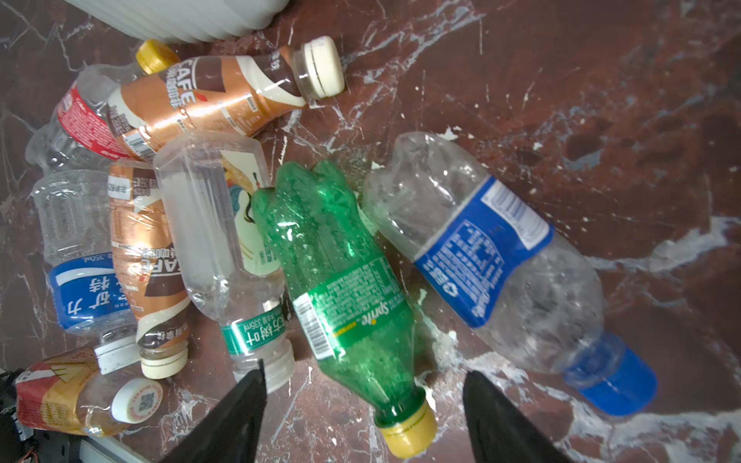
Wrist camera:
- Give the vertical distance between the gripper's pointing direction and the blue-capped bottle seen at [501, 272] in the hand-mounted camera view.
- Up: 15 millimeters
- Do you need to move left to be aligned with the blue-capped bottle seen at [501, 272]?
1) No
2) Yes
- 1) No
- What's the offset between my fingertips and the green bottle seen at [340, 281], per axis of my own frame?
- Left: 9 millimeters, then up: 10 millimeters, then forward: 44 millimeters
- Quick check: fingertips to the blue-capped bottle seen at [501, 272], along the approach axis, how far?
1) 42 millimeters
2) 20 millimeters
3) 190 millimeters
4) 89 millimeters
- 1) 42 millimeters
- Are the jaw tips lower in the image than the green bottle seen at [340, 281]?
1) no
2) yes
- 2) yes
